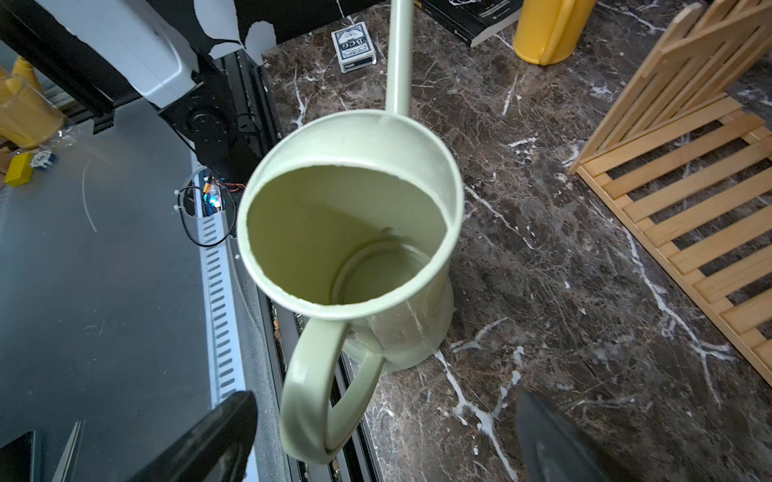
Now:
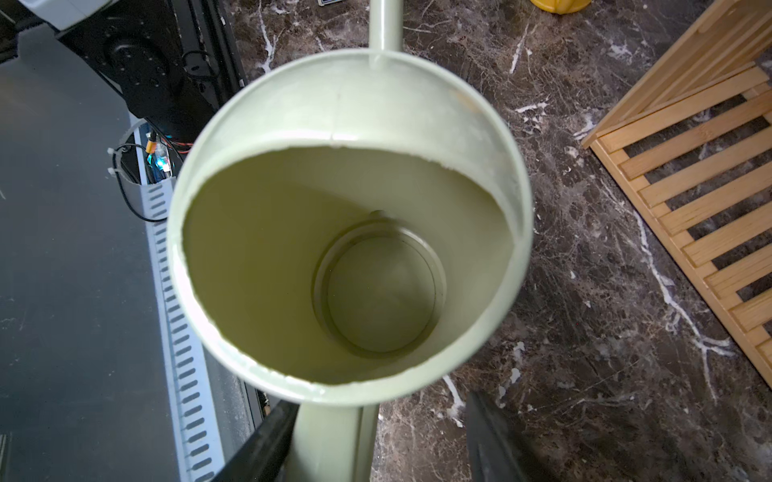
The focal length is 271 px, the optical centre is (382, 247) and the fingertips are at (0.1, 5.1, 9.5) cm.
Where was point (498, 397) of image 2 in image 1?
[500, 397]
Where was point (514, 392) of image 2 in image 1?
[515, 393]
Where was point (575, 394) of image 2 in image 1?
[575, 396]
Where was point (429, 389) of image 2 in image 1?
[435, 389]
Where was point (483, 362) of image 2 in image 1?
[486, 365]
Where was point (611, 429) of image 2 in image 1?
[613, 430]
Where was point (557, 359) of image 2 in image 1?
[556, 362]
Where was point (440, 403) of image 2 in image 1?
[446, 402]
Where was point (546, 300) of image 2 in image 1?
[542, 308]
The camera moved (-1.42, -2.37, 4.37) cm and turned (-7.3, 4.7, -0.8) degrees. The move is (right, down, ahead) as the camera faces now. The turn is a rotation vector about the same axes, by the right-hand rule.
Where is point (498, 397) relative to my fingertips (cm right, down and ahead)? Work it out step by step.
Match in image 1: (500, 397)
Lens distortion: small
Corrected for the turn = (500, 397) rotated by (7.3, -4.7, 0.8) degrees = (467, 352)
Parallax in y = 352 - 397 = -45 px
Pixels from centre = 352 - 247 = 105 px
Depth = (focal length * move down - pixels from centre * move ahead) / parallax = (271 * (-2.37) - 105 * 4.37) / (-45) = (-642.27 - 458.85) / (-45) = -1101.12 / (-45) = 24.5 cm
Right of the camera: about 10.5 cm
Down from the camera: about 12.7 cm
From the fingertips = (right, down, depth) - fingertips = (10.5, 12.7, 24.5) - (0.1, 5.1, 9.5) = (10.4, 7.6, 15.0) cm
Between the fingers? no
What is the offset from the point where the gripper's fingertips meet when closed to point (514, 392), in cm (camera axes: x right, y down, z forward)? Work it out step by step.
Match in image 1: (515, 393)
Lens distortion: small
Corrected for the turn = (515, 393) rotated by (7.3, -4.7, 0.8) degrees = (480, 349)
Parallax in y = 349 - 392 = -43 px
Pixels from centre = 349 - 247 = 102 px
Depth = (focal length * move down - pixels from centre * move ahead) / parallax = (271 * (-2.37) - 102 * 4.37) / (-43) = (-642.27 - 445.74) / (-43) = -1088.01 / (-43) = 25.3 cm
Right of the camera: about 12.4 cm
Down from the camera: about 12.7 cm
From the fingertips = (right, down, depth) - fingertips = (12.4, 12.7, 25.3) - (0.1, 5.1, 9.5) = (12.3, 7.6, 15.8) cm
Between the fingers? no
